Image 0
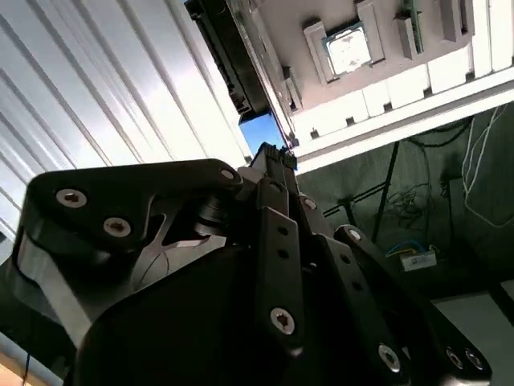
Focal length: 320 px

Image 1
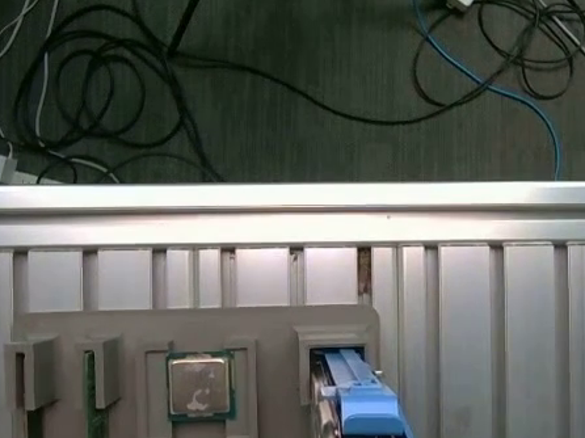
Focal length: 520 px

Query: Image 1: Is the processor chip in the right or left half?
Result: left
